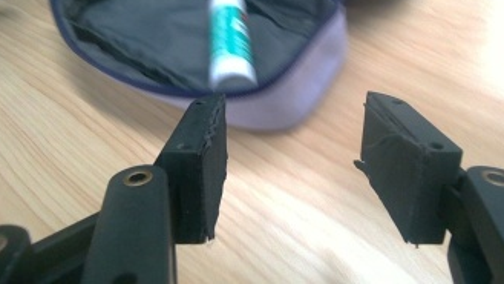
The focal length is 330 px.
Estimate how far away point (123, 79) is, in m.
0.184
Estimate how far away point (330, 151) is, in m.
0.179
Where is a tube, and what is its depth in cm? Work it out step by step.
Position in the image: (230, 40)
Endpoints: (210, 39), (250, 39)
Apparent span = 250 - 210 = 40 px
Actual span ≈ 2.4 cm
Distance from the camera = focal length · actual span / apparent span = 330 · 2.4 / 40 = 19.8 cm
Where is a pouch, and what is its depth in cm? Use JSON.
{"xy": [301, 86], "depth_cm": 17.7}
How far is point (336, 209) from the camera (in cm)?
15.7
